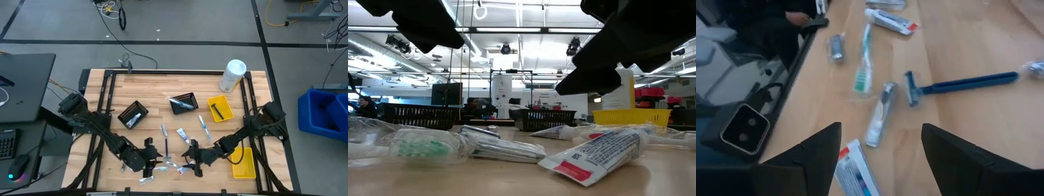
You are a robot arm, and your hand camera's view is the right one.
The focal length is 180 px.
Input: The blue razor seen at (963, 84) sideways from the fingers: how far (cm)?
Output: That's 9.1 cm right.
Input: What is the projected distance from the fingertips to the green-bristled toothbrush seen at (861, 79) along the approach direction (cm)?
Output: 12.0 cm ahead.
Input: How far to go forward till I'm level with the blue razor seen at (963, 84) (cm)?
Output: About 8.7 cm.
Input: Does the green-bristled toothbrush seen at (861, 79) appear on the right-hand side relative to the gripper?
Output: no
